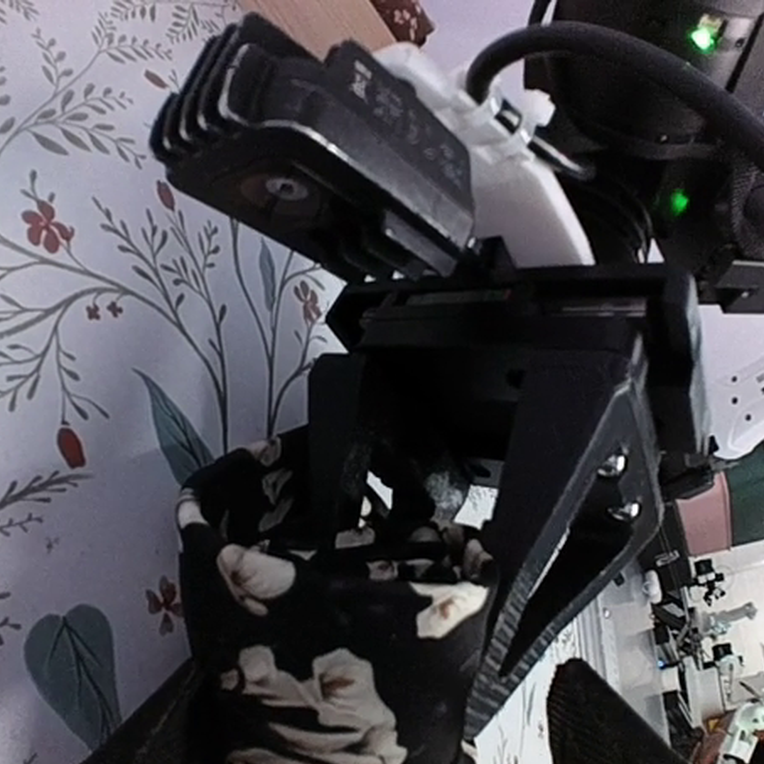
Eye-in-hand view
> How far must I translate sideways so my jaws align with the cloth at <339, 653>? No need to be exact.
The arm's lateral step to align the jaws with the cloth at <339, 653> is 6 millimetres to the left.
> To get the tool pointing straight at the brown patterned roll at <407, 26>, which way do I go and by how much? No need to be exact.
Aligning the claw with the brown patterned roll at <407, 26> in the gripper frame takes 10 millimetres to the right and 151 millimetres up.
> tell me up or down in the wrist image to point at the cloth at <339, 653>
To face the cloth at <339, 653> head-on, the arm should shift in its camera frame up.
> Please estimate how far the brown patterned roll at <407, 26> lies ahead of the gripper tips along its pointing axis. No need to be exact.
The approach-axis offset between the TCP and the brown patterned roll at <407, 26> is 255 millimetres.
